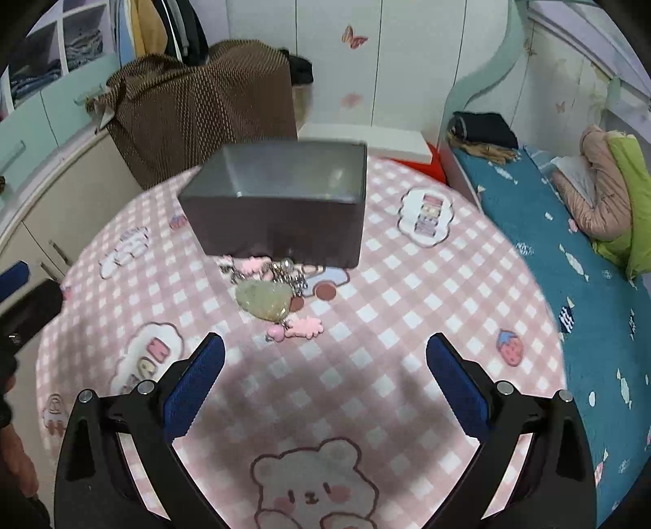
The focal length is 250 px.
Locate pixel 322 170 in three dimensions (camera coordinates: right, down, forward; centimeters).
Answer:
(-0.3, -9.2, 23.4)

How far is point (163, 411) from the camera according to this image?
0.181 feet

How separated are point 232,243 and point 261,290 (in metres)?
0.050

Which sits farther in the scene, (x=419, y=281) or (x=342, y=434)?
(x=419, y=281)

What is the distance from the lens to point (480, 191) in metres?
0.760

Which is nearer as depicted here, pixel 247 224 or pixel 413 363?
pixel 413 363

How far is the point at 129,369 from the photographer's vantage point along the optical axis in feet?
0.470

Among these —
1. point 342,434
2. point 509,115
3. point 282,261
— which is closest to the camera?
point 342,434

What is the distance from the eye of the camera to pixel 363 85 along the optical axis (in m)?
1.007

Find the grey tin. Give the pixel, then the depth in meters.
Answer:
(280, 203), 0.159 meters

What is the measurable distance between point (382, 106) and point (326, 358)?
1302 millimetres

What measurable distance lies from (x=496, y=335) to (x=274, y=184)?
0.254m

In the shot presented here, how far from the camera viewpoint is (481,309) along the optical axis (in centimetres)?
17.2

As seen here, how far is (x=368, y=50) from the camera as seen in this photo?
0.853 m

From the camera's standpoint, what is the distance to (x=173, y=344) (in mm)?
160

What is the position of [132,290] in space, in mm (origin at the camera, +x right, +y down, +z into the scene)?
(-187, 25, 190)

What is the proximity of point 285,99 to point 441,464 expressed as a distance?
1.019 m

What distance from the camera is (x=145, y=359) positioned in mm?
150
